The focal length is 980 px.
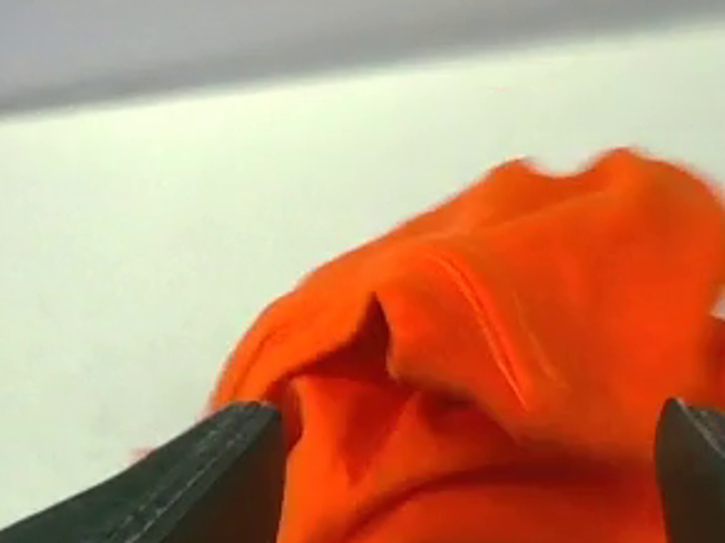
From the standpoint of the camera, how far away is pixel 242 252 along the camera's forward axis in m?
0.749

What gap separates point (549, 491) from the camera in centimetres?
22.2

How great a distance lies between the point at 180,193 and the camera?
81.2 centimetres

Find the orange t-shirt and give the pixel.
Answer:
(511, 444)

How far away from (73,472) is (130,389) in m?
0.069

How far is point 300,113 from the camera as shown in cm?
79.8

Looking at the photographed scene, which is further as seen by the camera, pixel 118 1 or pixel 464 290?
pixel 118 1

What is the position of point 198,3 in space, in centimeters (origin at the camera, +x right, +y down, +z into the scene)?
(-11.9, -19.7, 74.1)

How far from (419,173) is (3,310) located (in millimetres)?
370

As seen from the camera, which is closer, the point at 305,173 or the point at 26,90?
the point at 305,173

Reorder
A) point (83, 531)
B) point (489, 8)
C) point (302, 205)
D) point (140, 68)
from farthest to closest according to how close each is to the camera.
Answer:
point (140, 68)
point (302, 205)
point (489, 8)
point (83, 531)

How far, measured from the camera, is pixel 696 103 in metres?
0.636

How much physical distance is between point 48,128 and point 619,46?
0.533 m

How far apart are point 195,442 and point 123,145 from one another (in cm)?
78.6

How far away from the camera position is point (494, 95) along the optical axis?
717 millimetres

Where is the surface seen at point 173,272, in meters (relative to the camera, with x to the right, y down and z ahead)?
(-0.143, 0.001, 0.770)

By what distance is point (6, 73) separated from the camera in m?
0.880

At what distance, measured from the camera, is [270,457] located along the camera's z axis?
0.144 m
